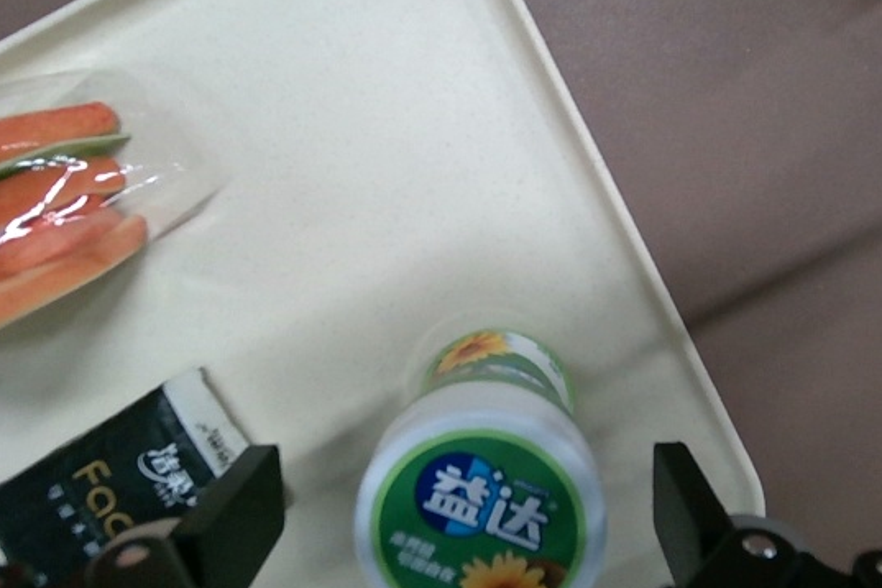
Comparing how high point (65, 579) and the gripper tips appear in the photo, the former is lower.
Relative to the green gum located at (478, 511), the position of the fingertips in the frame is higher.
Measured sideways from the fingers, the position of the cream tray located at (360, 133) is 41 mm to the left.
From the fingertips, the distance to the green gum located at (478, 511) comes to 24 mm.
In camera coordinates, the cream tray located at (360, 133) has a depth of 210 mm.
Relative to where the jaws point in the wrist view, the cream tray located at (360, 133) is 78 mm up.
